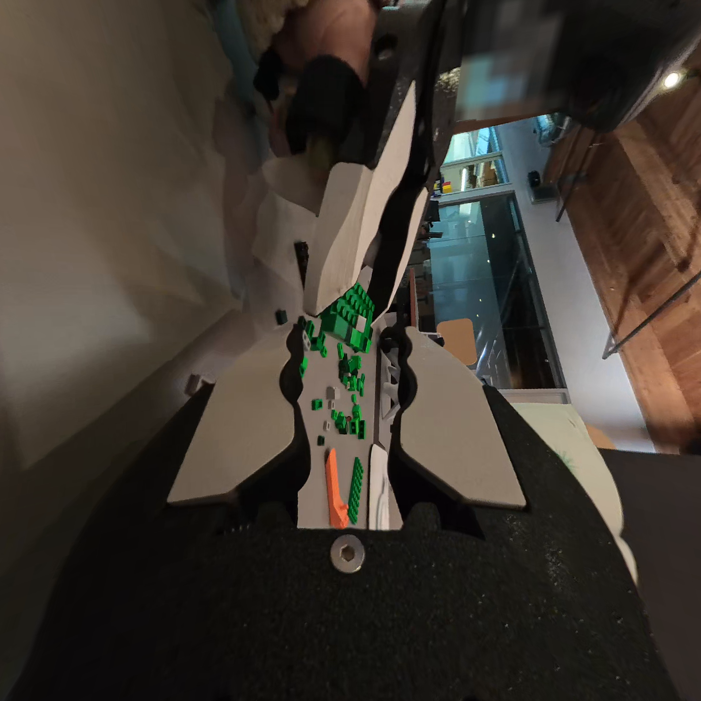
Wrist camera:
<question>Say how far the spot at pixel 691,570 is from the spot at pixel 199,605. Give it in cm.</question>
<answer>Approx. 64.3 cm.</answer>
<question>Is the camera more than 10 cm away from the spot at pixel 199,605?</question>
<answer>No.</answer>
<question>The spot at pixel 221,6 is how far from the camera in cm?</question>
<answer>Approx. 15.0 cm.</answer>
